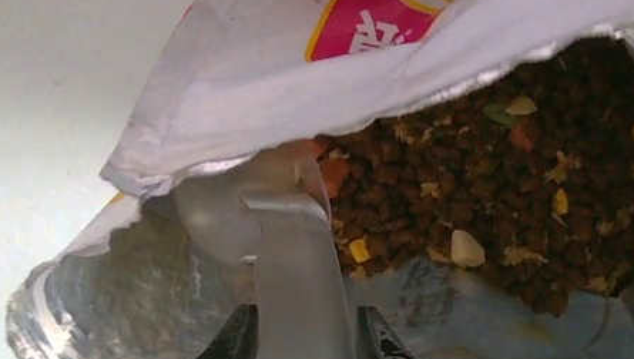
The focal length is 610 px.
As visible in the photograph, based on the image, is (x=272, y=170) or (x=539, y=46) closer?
(x=539, y=46)

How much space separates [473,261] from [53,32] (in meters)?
0.19

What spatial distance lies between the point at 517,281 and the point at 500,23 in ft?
0.50

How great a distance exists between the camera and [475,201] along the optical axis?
0.23 metres

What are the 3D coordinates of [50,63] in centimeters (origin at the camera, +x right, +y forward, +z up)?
(-10.9, 25.7, 4.7)

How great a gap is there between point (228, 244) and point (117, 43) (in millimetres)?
133

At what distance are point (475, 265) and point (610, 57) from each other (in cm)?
9.7

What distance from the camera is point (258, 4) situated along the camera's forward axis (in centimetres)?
12.9

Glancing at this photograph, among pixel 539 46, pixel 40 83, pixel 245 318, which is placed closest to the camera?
pixel 539 46

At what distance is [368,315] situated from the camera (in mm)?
130

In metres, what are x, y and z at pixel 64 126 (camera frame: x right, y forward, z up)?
(-0.105, 0.260, 0.022)

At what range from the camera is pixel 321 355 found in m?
0.13

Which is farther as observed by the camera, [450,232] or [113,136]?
[113,136]

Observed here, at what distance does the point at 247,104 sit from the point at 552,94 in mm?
165

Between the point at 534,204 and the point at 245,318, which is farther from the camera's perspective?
the point at 534,204

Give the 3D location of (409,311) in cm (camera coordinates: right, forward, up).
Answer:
(3.3, 21.3, -4.7)

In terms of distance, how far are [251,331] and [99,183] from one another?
0.545 ft

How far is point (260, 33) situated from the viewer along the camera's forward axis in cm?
12.9

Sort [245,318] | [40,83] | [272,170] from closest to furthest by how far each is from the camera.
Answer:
[245,318], [272,170], [40,83]

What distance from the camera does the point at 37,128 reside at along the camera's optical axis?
25.7 centimetres

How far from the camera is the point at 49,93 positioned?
0.26 metres

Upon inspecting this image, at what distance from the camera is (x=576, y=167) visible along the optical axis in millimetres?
243

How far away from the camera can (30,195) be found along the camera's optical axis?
25.7 cm
